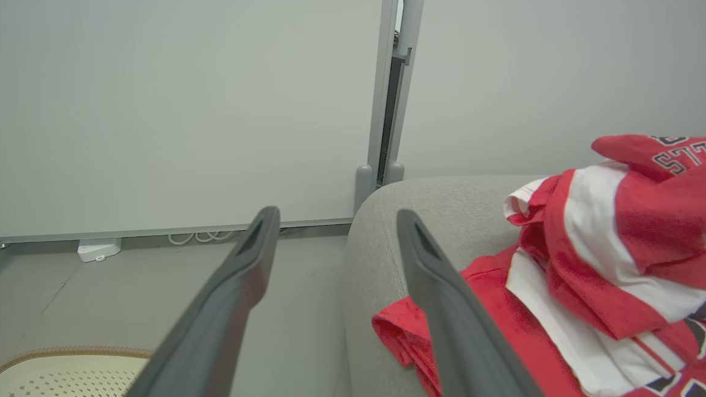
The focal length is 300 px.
farther one between the point at (654, 374) and the point at (573, 47) - the point at (573, 47)
the point at (191, 259) depth from viewpoint - 75.4 centimeters
the point at (594, 318) z-depth - 19.7 centimeters
direct distance the point at (646, 382)–the point at (654, 374) - 0.7 centimeters
Euclidean distance the point at (243, 170) to the point at (191, 259) - 29.2 centimeters
the point at (646, 382) camera depth - 18.7 centimeters
real distance the point at (265, 145) to the point at (594, 318) - 60.9 centimeters
the point at (243, 170) range from camera - 67.4 centimeters
